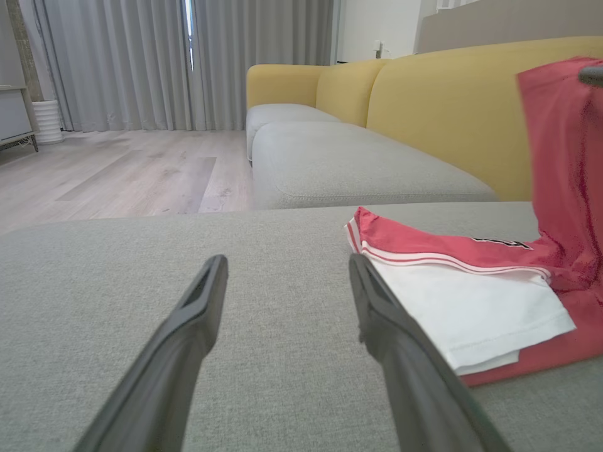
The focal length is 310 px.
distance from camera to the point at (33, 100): 2.512 m
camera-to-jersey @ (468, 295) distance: 0.240 m
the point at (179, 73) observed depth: 3.264 m
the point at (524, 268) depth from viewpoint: 0.257 m
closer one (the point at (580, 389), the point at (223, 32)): the point at (580, 389)
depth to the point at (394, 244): 0.289 m
